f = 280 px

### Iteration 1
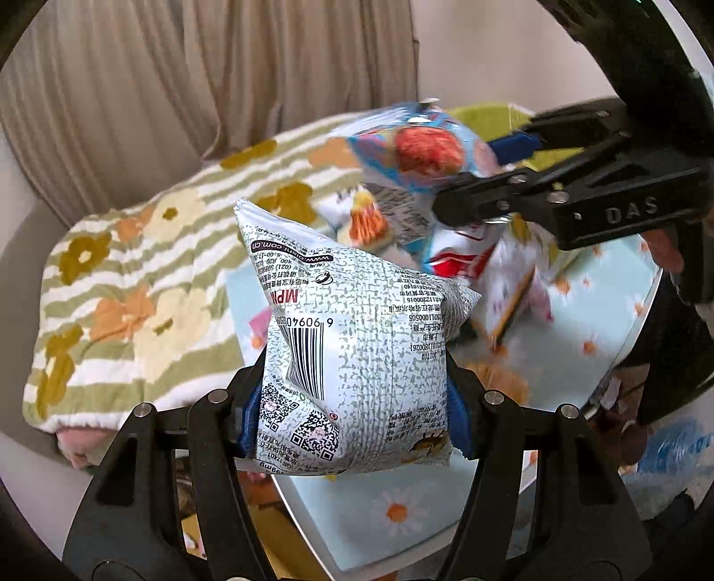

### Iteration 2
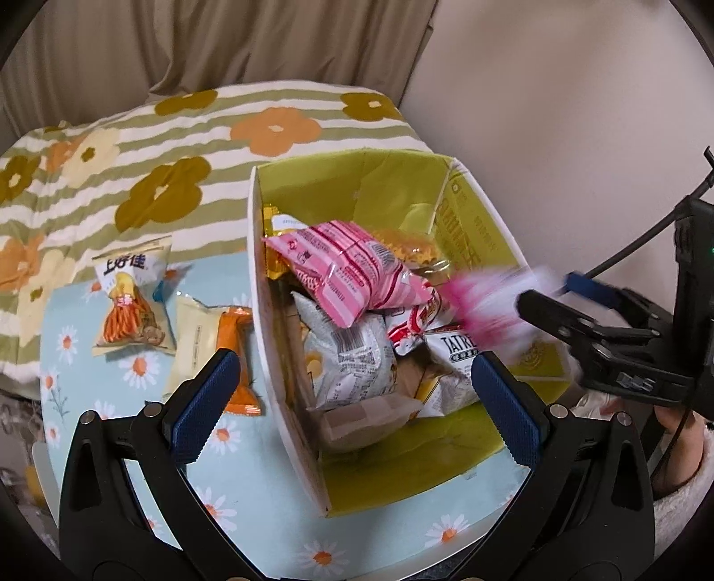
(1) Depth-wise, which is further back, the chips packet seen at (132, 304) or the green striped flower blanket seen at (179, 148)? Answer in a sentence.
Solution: Out of the chips packet seen at (132, 304) and the green striped flower blanket seen at (179, 148), the one further from the camera is the green striped flower blanket.
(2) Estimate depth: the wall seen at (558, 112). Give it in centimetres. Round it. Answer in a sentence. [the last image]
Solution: The distance from the camera to the wall seen at (558, 112) is 51cm.
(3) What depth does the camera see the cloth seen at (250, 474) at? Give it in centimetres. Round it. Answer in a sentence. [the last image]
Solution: From where the picture was taken, the cloth seen at (250, 474) is about 21cm away.
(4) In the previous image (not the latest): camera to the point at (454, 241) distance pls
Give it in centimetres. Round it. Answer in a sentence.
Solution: The point at (454, 241) has a depth from the camera of 14cm.
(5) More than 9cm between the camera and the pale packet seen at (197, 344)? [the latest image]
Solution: yes
